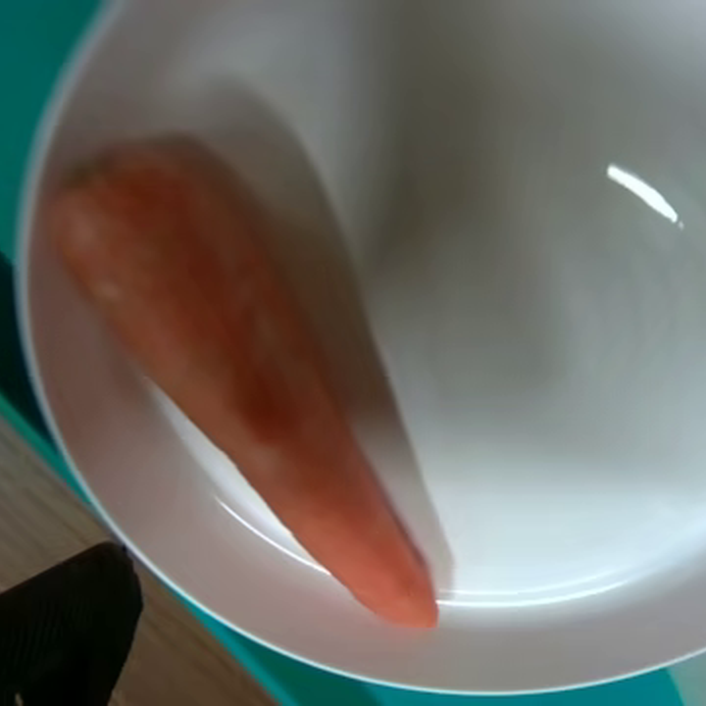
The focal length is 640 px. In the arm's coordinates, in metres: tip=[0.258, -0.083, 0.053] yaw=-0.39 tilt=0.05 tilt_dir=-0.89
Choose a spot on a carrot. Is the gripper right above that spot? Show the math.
Carrot: at (153, 218)
Where the gripper would land: (426, 382)
Gap right in the picture ≈ -0.046 m
Gap up in the picture ≈ 0.044 m
Picture right, in the arm's axes = (cos(yaw), sin(yaw)) = (cos(-0.39), sin(-0.39)) = (0.925, -0.380)
Picture up, in the arm's axes = (-sin(yaw), cos(yaw)) = (0.380, 0.925)
Move = gap right × picture right + gap up × picture up = -0.046 × (0.925, -0.380) + 0.044 × (0.380, 0.925) = (-0.026, 0.058) m
Goal = tip + move = (0.258, -0.083) + (-0.026, 0.058) = (0.232, -0.025) m
Length of the move = √((-0.026)² + 0.058²) = 0.064 m
Lined up (within 0.02 m)? 0.064 ≥ 0.02, so no
